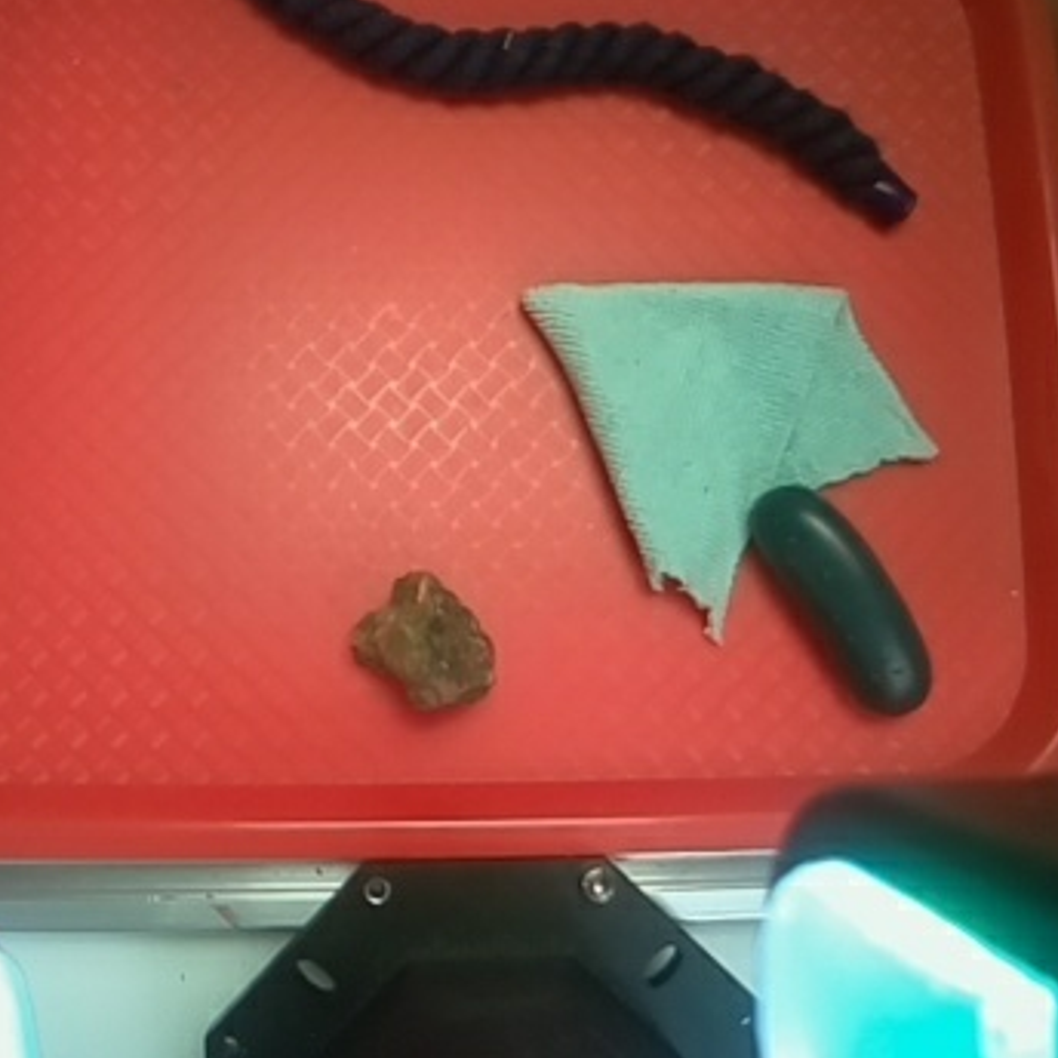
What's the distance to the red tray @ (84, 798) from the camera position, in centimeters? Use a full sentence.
The red tray @ (84, 798) has a depth from the camera of 28.4 centimeters.

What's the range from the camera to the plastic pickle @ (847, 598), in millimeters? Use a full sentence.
In this image, the depth of the plastic pickle @ (847, 598) is roughly 275 millimeters.

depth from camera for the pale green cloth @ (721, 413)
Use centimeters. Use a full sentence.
Relative to the camera, the pale green cloth @ (721, 413) sits at a depth of 28.8 centimeters.

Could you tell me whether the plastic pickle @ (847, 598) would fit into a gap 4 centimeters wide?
yes

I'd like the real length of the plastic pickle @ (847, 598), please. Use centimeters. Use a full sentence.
The longest side of the plastic pickle @ (847, 598) is approximately 7.1 centimeters.

